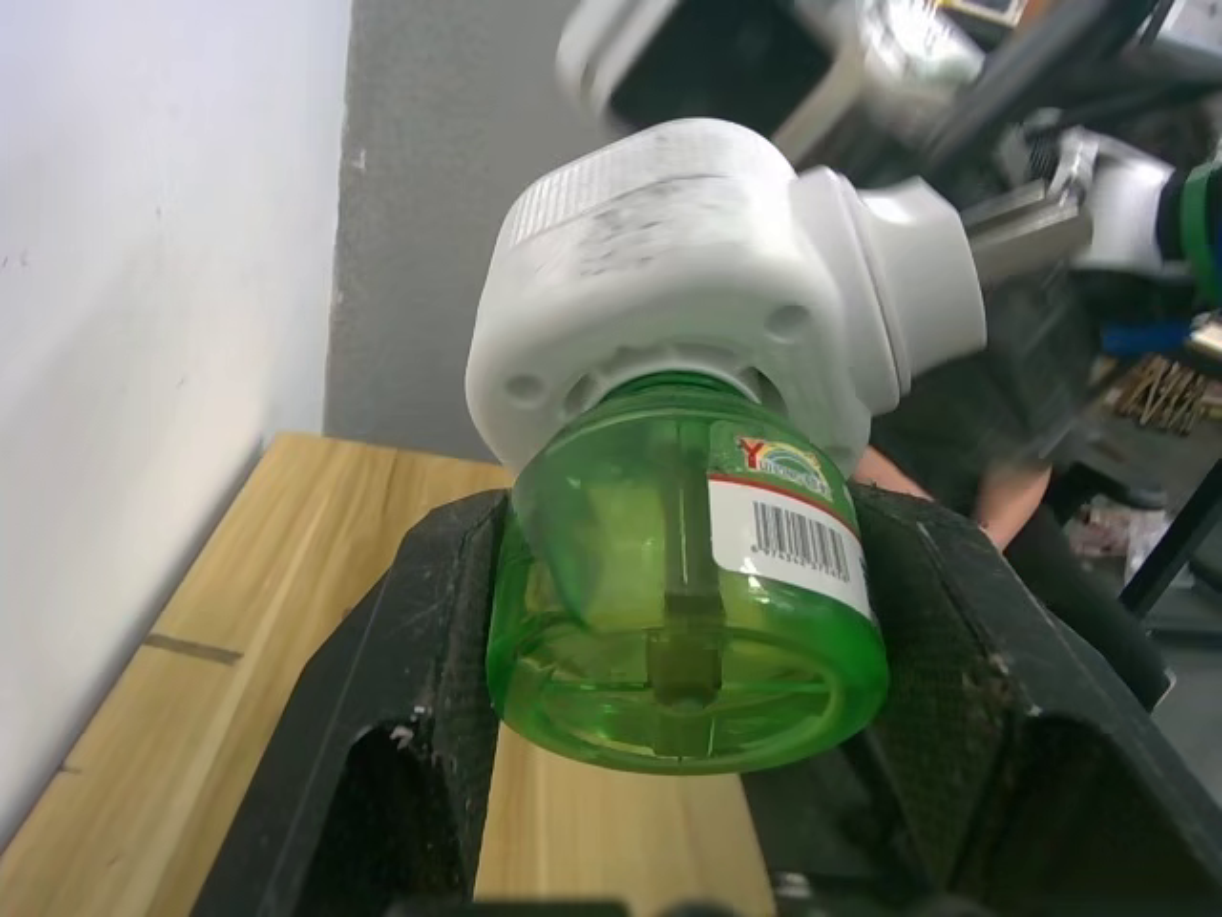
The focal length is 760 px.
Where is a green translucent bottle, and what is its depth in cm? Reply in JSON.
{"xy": [684, 629], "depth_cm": 6.4}
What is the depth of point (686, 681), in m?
0.072
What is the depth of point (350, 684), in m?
0.062
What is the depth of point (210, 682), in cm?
34.0
